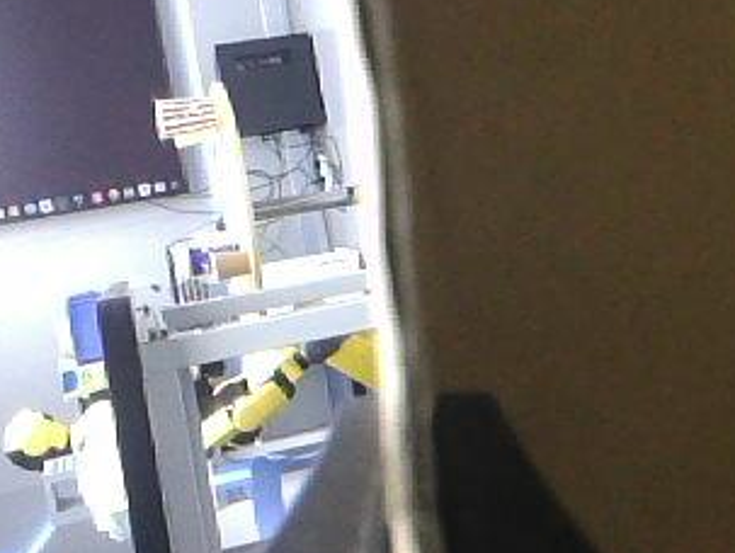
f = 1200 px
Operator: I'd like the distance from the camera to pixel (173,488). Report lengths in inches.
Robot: 72.0 in
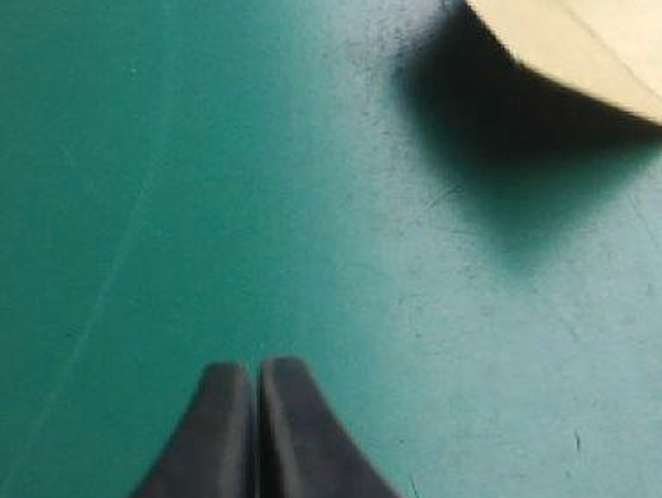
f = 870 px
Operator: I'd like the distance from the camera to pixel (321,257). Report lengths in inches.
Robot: 13.9 in
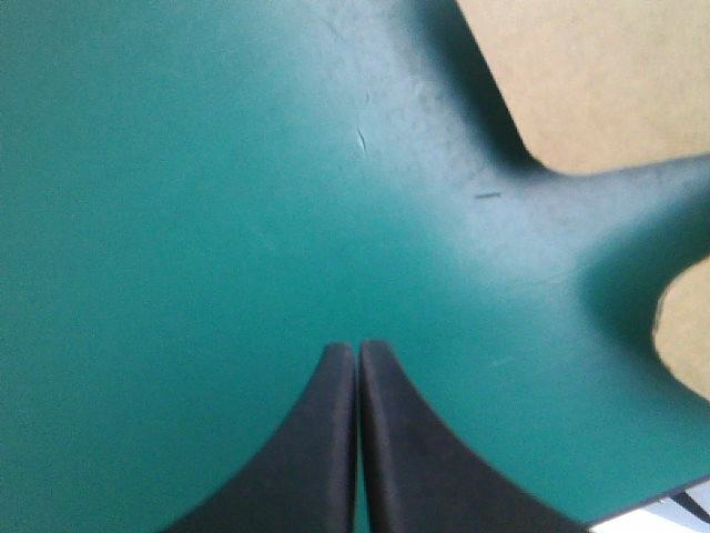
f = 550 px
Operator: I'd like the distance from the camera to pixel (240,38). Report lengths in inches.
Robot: 8.1 in
